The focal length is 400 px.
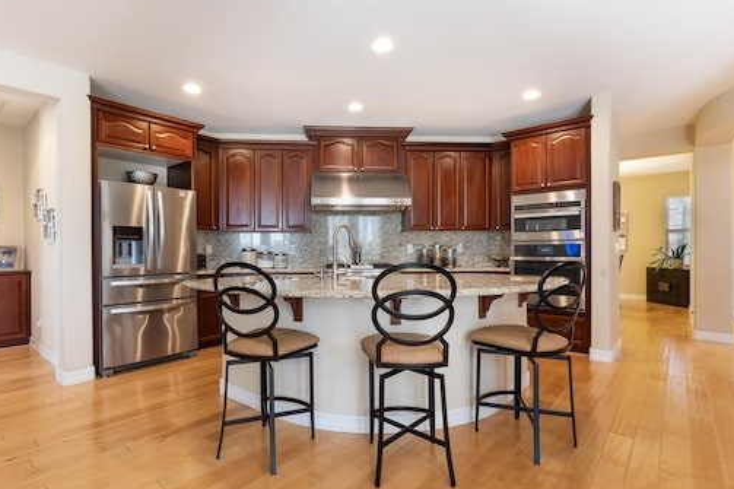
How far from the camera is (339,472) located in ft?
6.54

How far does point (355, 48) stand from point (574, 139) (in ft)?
8.75

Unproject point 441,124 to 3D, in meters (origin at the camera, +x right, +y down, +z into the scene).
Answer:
(0.90, -1.47, 4.97)

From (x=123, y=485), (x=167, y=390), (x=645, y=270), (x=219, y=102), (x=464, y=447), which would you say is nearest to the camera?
(x=123, y=485)

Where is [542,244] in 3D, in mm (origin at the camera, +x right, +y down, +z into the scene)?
(1926, 3, 4527)

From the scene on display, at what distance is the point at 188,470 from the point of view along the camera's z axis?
197 cm

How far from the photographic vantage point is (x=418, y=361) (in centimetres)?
199

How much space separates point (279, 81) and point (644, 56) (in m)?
2.95

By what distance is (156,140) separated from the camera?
12.6ft

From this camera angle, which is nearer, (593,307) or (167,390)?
(167,390)

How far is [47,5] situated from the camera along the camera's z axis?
7.58 ft

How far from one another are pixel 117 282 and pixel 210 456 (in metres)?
2.09

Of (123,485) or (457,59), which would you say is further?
(457,59)

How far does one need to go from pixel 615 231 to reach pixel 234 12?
13.4 ft

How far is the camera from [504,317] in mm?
2871

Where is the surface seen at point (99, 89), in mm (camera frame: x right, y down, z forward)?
(-2505, -1447, 3584)

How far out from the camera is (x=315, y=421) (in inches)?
97.6

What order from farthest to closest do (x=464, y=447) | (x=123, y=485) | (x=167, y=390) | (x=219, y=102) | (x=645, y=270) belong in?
1. (x=645, y=270)
2. (x=219, y=102)
3. (x=167, y=390)
4. (x=464, y=447)
5. (x=123, y=485)

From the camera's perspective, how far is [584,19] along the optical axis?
2.69 metres

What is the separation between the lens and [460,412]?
8.46 ft

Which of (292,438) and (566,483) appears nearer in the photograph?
(566,483)

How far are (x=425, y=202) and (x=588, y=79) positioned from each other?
221 cm

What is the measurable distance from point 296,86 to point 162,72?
1.14m
